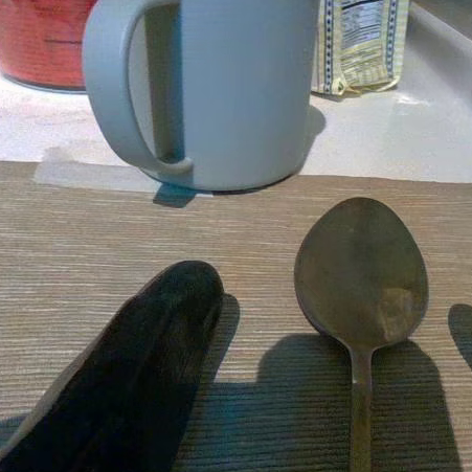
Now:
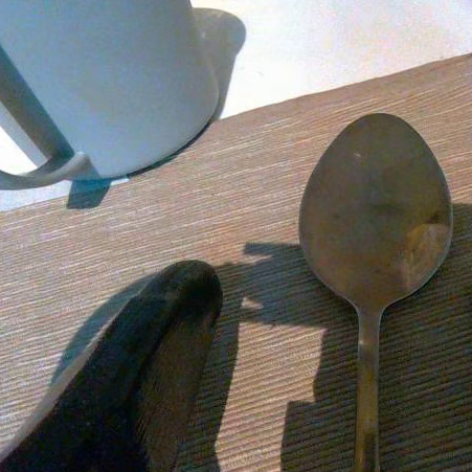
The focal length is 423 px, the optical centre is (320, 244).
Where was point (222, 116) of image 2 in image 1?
[301, 173]
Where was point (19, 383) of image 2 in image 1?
[83, 328]
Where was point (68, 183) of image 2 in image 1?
[158, 184]
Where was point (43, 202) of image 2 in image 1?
[131, 192]
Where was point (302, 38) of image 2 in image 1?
[373, 139]
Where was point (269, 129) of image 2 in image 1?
[342, 193]
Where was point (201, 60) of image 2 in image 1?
[304, 124]
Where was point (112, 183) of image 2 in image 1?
[197, 195]
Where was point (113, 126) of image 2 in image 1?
[226, 147]
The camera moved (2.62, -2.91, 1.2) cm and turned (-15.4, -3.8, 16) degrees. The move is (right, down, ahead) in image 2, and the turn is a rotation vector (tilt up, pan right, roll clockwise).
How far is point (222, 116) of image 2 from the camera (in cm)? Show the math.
In image 1: (301, 173)
Lens distortion: small
Corrected for the turn = (301, 173) rotated by (15.4, 3.8, -16) degrees = (291, 54)
Shift in x = 291 − 222 = 69 px
Pixels from centre = 291 − 320 = -29 px
Depth = (focal length × move right − pixels from centre × move ahead) / shift = (423 × 2.62 − (-29) × 1.2) / 69 = (1108.26 − (-34.8)) / 69 = 1143.06 / 69 = 16.6 cm
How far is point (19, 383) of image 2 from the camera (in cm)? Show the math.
In image 1: (83, 328)
Lens distortion: small
Corrected for the turn = (83, 328) rotated by (15.4, 3.8, -16) degrees = (140, 268)
Shift in x = 140 − 19 = 121 px
Pixels from centre = 140 − 320 = -180 px
Depth = (focal length × move right − pixels from centre × move ahead) / shift = (423 × 2.62 − (-180) × 1.2) / 121 = (1108.26 − (-216)) / 121 = 1324.26 / 121 = 10.9 cm
